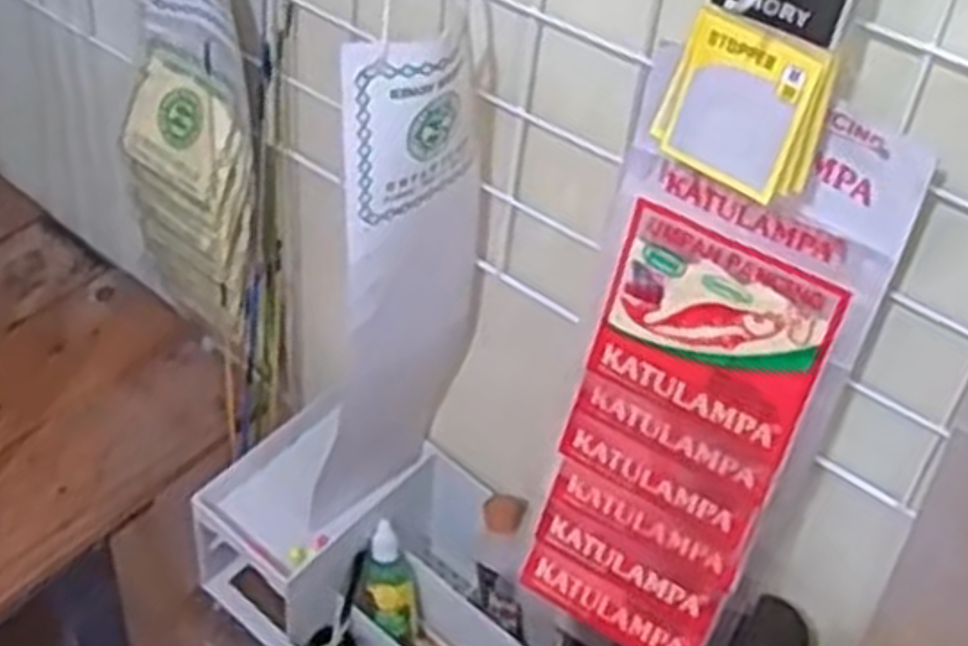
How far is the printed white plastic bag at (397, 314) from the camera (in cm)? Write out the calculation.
Opposite edges: (406, 40), (376, 496)
Actual size ≈ 25.1 cm
Apparent size = √((406 - 376)² + (496 - 40)²) = 457 px
Focal length ≈ 1270 px
Distance = focal length × actual size / apparent size = 1270 × 25.1 / 457 = 69.8 cm
